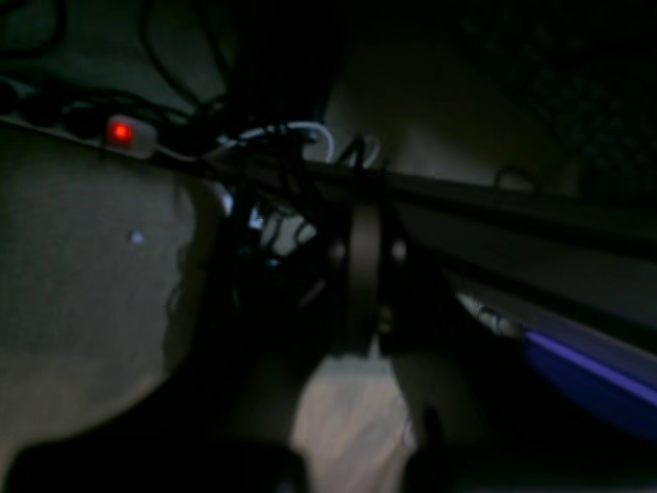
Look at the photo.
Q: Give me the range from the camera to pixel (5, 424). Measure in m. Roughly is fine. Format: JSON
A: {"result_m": 0.59}
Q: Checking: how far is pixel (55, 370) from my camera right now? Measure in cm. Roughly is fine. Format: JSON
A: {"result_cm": 61}
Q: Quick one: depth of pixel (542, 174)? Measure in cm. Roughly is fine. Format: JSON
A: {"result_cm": 97}
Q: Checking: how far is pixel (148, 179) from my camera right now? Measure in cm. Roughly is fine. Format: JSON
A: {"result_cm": 60}
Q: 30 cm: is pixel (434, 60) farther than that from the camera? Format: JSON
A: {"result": true}
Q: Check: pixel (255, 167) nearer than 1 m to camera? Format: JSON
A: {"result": true}
